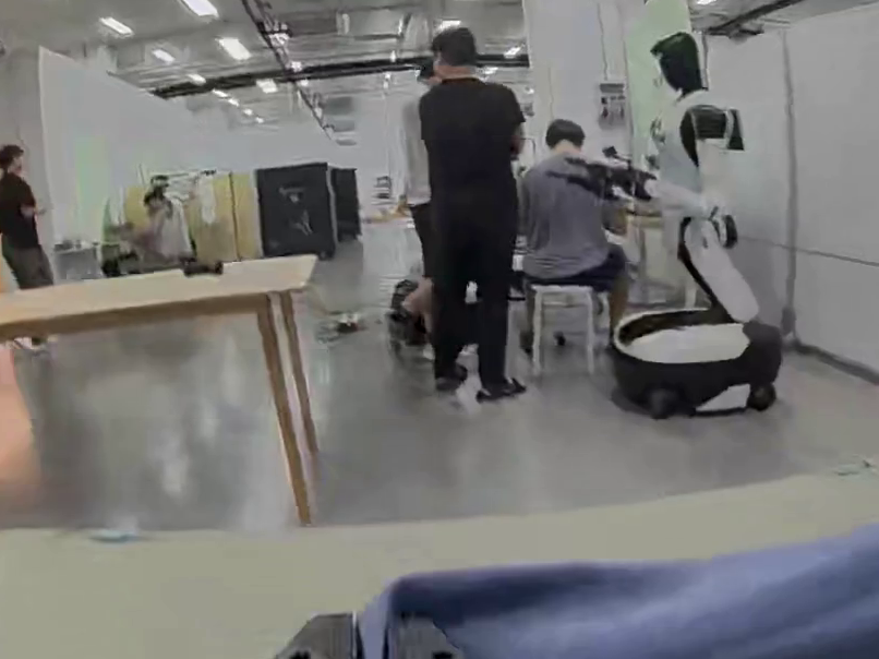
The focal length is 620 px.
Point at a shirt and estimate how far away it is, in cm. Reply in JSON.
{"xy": [468, 119], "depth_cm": 250.9}
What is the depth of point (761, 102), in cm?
289.8
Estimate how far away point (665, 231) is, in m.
2.389
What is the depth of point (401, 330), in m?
3.571
